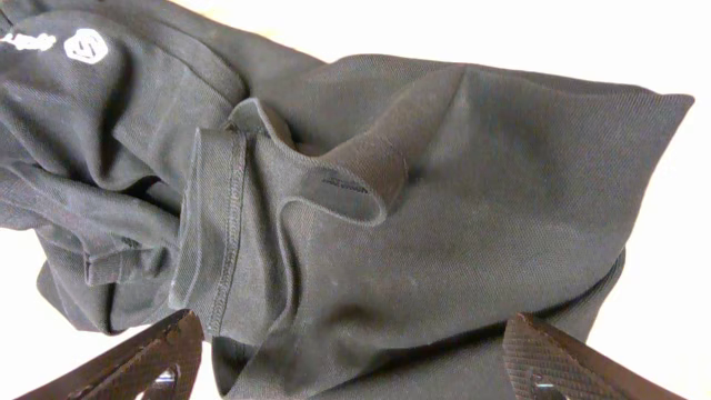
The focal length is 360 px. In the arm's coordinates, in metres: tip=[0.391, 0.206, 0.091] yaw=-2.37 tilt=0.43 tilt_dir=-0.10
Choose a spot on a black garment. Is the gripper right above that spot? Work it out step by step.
Black garment: pixel (363, 201)
Spot straight below the gripper: (395, 264)
Offset right in the picture ≈ -0.012 m
Offset up in the picture ≈ 0.028 m
Picture right, in the arm's axes = (cos(yaw), sin(yaw)) = (cos(-2.37), sin(-2.37)) = (-0.717, -0.697)
Picture up, in the arm's axes = (-sin(yaw), cos(yaw)) = (0.697, -0.717)
Move = offset right × picture right + offset up × picture up = -0.012 × (-0.717, -0.697) + 0.028 × (0.697, -0.717) = (0.028, -0.012) m
Target = tip + move = (0.391, 0.206) + (0.028, -0.012) = (0.419, 0.194) m
Length of the move = √(0.028² + (-0.012)²) = 0.030 m
Lined up (within 0.02 m)? 0.030 ≥ 0.02, so no
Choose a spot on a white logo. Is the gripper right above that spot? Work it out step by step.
White logo: pixel (84, 46)
Spot straight below the gripper: (395, 264)
Offset right in the picture ≈ -0.156 m
Offset up in the picture ≈ 0.102 m
Picture right, in the arm's axes = (cos(yaw), sin(yaw)) = (cos(-2.37), sin(-2.37)) = (-0.717, -0.697)
Picture up, in the arm's axes = (-sin(yaw), cos(yaw)) = (0.697, -0.717)
Move = offset right × picture right + offset up × picture up = -0.156 × (-0.717, -0.697) + 0.102 × (0.697, -0.717) = (0.183, 0.036) m
Target = tip + move = (0.391, 0.206) + (0.183, 0.036) = (0.574, 0.242) m
Length of the move = √(0.183² + 0.036²) = 0.187 m
Lined up (within 0.02 m)? 0.187 ≥ 0.02, so no
